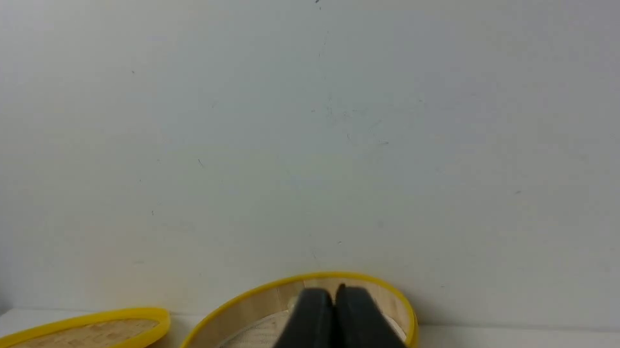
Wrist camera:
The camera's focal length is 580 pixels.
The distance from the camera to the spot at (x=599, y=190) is 588 mm.
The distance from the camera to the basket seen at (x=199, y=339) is 675 mm.
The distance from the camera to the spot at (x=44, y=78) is 791 mm.
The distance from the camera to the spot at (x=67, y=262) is 918 mm.
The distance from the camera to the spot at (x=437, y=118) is 620 mm.
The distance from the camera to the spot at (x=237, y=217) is 766 mm.
